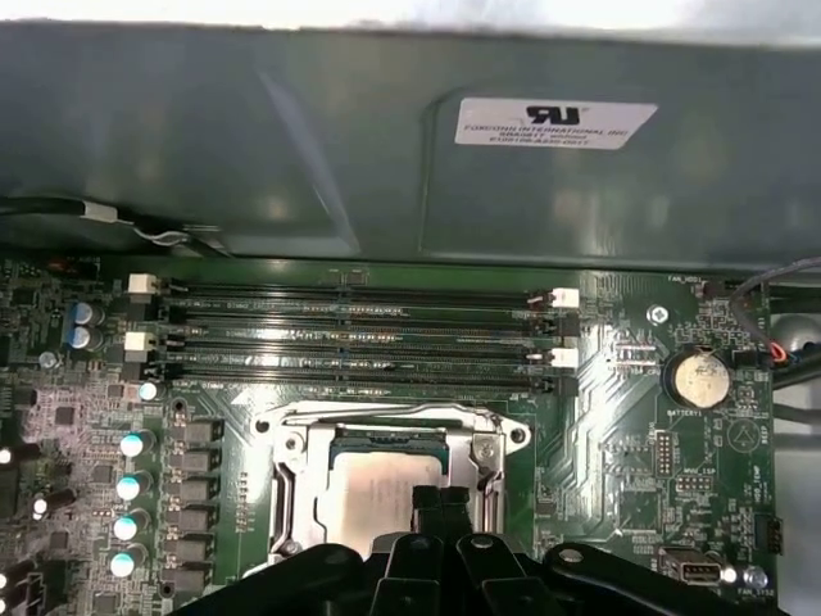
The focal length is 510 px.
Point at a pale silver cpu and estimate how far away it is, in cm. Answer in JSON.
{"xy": [370, 493], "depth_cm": 17.8}
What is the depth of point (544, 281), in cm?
19.0
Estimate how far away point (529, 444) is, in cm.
18.7
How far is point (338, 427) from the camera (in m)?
0.183
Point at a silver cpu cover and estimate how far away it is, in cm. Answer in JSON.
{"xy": [293, 474], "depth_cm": 18.3}
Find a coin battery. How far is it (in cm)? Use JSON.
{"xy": [695, 377], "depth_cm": 18.3}
